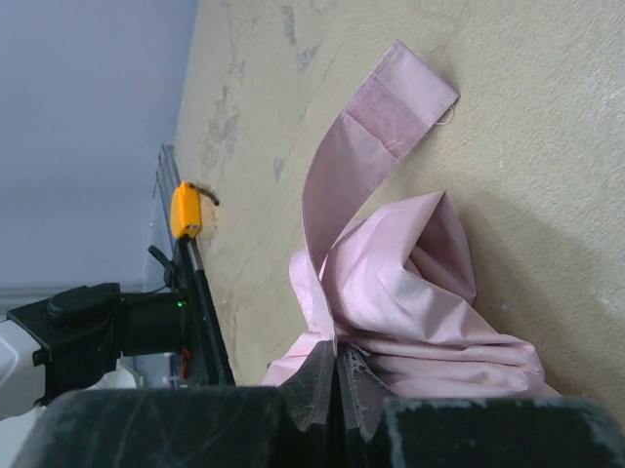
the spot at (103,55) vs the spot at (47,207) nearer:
the spot at (103,55)
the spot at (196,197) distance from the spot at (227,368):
8 in
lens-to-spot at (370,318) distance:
5 in
